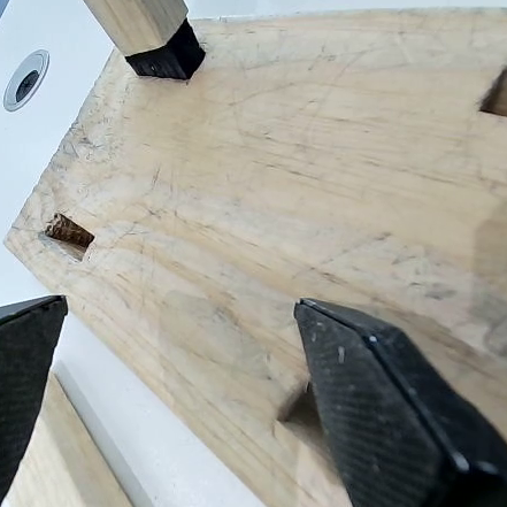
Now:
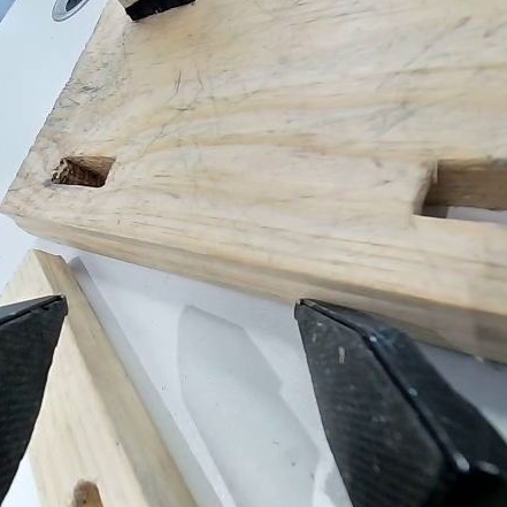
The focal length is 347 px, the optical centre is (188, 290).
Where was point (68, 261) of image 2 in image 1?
hidden
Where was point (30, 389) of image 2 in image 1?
on the gripper
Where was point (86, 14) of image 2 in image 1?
[35, 105]
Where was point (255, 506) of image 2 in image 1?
out of view
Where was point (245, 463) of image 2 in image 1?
out of view
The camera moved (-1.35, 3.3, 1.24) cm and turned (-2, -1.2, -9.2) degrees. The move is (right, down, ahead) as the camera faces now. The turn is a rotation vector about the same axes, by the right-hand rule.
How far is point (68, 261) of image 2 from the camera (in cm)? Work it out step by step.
Match in image 1: hidden, so can't triangulate
Estimated depth ≈ 17.0 cm
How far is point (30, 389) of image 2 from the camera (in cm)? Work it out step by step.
Match in image 1: it moves with the camera, so can't triangulate
Estimated depth ≈ 7.8 cm
